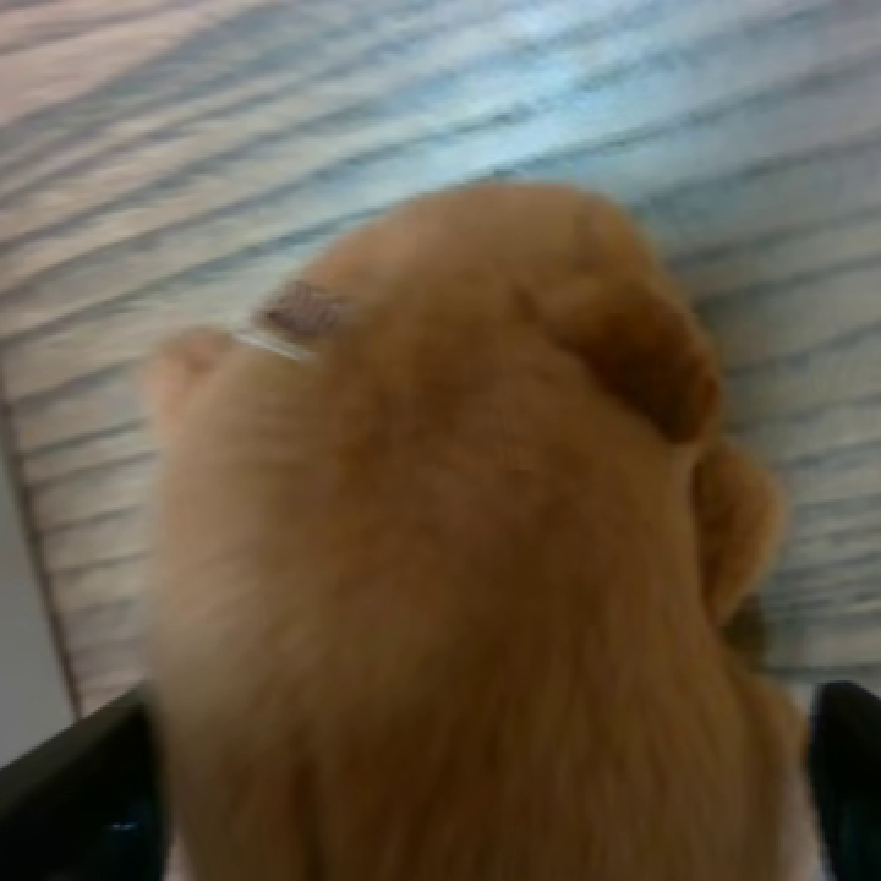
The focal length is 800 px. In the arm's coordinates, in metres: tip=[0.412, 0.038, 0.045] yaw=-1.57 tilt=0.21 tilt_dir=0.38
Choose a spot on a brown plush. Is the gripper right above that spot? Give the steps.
Brown plush: pixel (471, 517)
Going straight down, the gripper lands at: (485, 728)
Gap right in the image ≈ -0.002 m
Gap up in the image ≈ 0.028 m
Image right, in the arm's axes = (cos(yaw), sin(yaw)) = (cos(-1.57), sin(-1.57)) = (0.001, -1.000)
Image up, in the arm's axes = (-sin(yaw), cos(yaw)) = (1.000, 0.001)
Move = gap right × image right + gap up × image up = -0.002 × (0.001, -1.000) + 0.028 × (1.000, 0.001) = (0.028, 0.002) m
Goal = tip + move = (0.412, 0.038) + (0.028, 0.002) = (0.440, 0.040) m
Length of the move = √(0.028² + 0.002²) = 0.028 m
Lined up (within 0.02 m)? 0.028 ≥ 0.02, so no
